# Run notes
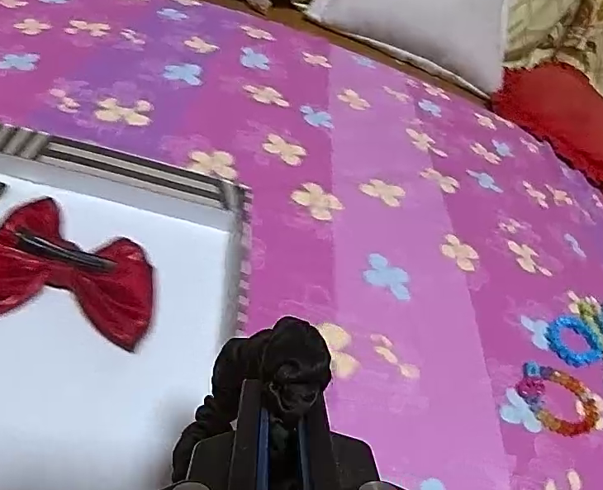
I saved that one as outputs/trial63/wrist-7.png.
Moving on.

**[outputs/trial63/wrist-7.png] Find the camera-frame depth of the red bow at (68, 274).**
23.3 cm

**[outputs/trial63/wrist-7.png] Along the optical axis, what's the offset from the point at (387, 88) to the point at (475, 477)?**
-36.8 cm

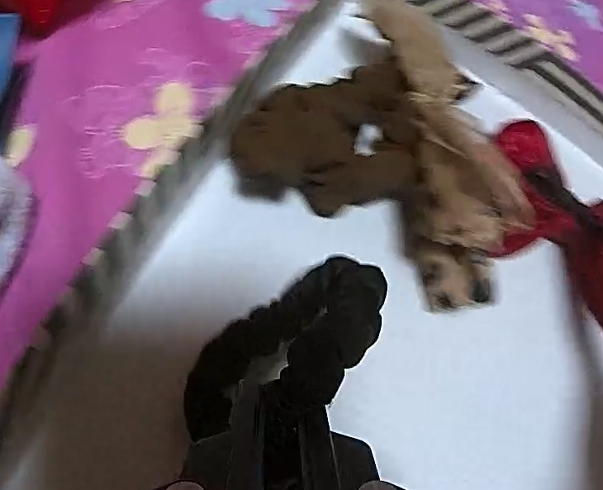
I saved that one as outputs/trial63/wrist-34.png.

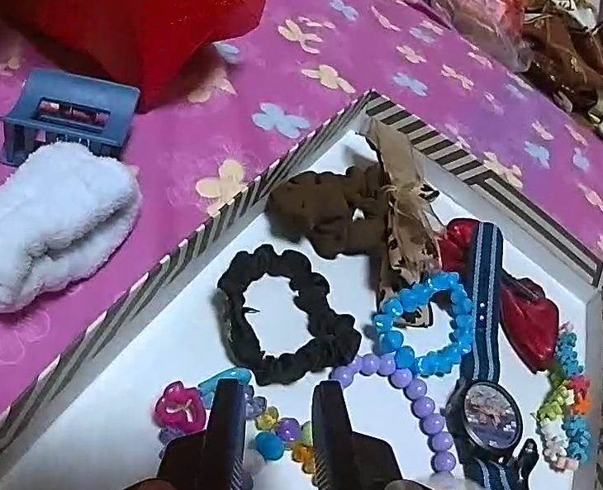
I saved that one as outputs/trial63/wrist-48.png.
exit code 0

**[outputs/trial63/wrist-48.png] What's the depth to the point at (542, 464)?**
22.3 cm

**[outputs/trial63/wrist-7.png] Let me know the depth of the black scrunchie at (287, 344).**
12.0 cm

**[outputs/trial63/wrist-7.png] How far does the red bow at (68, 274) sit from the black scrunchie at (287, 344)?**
15.9 cm

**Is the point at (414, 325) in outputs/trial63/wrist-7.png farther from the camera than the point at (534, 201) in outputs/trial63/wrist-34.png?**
yes

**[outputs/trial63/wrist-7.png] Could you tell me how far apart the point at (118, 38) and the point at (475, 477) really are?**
49.1 cm

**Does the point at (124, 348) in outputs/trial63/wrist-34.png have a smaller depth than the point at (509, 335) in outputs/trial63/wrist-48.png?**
yes

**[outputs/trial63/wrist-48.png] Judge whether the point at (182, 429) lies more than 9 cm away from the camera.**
yes

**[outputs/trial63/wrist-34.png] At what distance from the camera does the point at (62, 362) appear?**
11.4 cm

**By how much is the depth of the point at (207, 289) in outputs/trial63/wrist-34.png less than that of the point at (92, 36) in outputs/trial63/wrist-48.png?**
9.8 cm

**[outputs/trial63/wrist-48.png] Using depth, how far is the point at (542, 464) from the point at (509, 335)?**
7.9 cm

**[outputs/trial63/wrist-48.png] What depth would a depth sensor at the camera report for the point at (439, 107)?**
46.0 cm

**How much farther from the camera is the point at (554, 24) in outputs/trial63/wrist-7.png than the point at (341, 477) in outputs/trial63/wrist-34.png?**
88.0 cm

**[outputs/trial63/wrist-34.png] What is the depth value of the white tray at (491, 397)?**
15.9 cm

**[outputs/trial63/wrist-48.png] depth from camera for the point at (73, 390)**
15.4 cm

